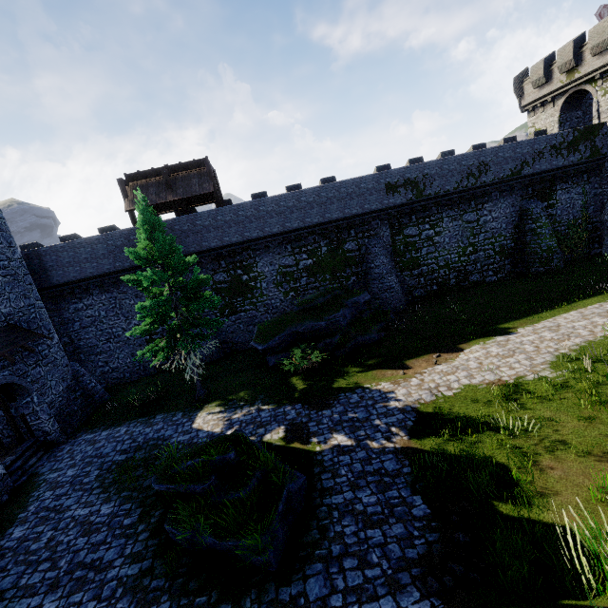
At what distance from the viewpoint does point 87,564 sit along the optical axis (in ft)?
27.5

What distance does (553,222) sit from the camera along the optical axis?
25328mm

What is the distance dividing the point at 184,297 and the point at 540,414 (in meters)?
15.2

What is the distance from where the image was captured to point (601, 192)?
25.2 metres

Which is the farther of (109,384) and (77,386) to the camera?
(109,384)

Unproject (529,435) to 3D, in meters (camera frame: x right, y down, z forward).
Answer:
(6.71, 3.91, 9.04)

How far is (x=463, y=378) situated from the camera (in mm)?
12734

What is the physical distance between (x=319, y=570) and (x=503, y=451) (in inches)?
238

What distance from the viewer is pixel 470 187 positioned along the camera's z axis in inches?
912

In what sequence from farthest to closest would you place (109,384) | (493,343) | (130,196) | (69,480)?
(109,384), (130,196), (493,343), (69,480)

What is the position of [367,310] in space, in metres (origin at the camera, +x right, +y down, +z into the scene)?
(4.27, 0.42, 20.53)

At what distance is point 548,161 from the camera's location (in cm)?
2366

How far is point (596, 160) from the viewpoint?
24.2 meters

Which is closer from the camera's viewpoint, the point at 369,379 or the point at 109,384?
the point at 369,379

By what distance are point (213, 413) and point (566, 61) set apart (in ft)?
121

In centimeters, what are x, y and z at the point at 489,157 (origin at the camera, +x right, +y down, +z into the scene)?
(1402, -1108, 2295)

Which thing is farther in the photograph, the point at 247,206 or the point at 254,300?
the point at 254,300

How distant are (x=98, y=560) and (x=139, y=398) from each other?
9.42 meters

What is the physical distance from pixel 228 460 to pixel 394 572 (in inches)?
192

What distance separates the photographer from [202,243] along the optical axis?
21438 mm

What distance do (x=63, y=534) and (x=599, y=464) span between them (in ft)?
50.3

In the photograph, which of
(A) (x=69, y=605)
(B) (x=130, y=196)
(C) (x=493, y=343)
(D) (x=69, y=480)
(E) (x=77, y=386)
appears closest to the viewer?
(A) (x=69, y=605)

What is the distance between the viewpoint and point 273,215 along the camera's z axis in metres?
21.7
